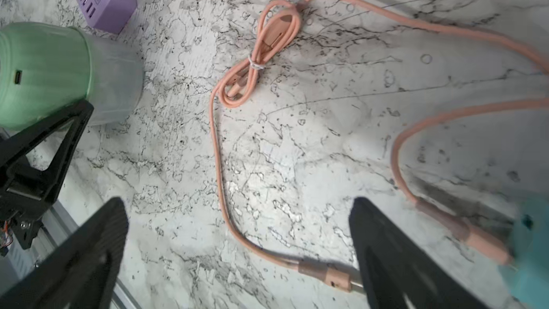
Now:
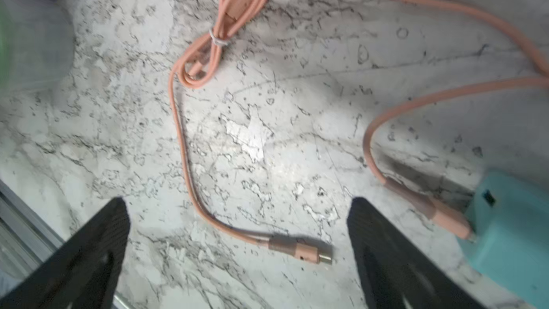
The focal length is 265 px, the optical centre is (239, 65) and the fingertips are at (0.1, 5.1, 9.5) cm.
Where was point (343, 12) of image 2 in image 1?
[369, 40]
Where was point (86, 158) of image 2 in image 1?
[130, 173]
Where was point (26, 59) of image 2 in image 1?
[107, 85]
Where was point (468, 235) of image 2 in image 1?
[507, 260]
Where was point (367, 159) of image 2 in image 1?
[397, 180]
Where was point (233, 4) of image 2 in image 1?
[269, 33]
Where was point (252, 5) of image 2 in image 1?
[286, 34]
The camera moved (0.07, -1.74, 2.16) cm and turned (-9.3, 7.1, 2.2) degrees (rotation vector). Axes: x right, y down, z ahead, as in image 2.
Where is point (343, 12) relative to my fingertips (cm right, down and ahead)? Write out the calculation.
Same point in image 1: (369, 40)
Lens distortion: small, but non-square pixels can throw off triangulation
Depth by eye ≈ 15.8 cm
Right of the camera ≈ 6.2 cm
Down from the camera ≈ -2.9 cm
Offset = (right, down, depth) − fingertips = (6.2, -2.9, 15.8) − (0.1, 5.1, 9.5) = (6.1, -8.0, 6.3) cm
Is that point where the fingertips would close? no
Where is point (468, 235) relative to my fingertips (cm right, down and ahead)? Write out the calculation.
Same point in image 1: (507, 260)
Lens distortion: small
With the camera's turn undone = (507, 260) rotated by (9.3, -7.1, -2.2) degrees = (434, 177)
Parallax in y = 177 − 235 = -58 px
Pixels from centre = 177 − 65 = 112 px
Depth = (focal length × move down − pixels from centre × move ahead) ÷ parallax = (265 × (-1.74) − 112 × 2.16) ÷ (-58) = (-461.1 − 241.92) ÷ (-58) = -703.02 ÷ (-58) = 12.1 cm
Right of the camera ≈ 10.5 cm
Down from the camera ≈ 7.3 cm
Offset = (right, down, depth) − fingertips = (10.5, 7.3, 12.1) − (0.1, 5.1, 9.5) = (10.4, 2.2, 2.6) cm
Is that point where the fingertips would close? no
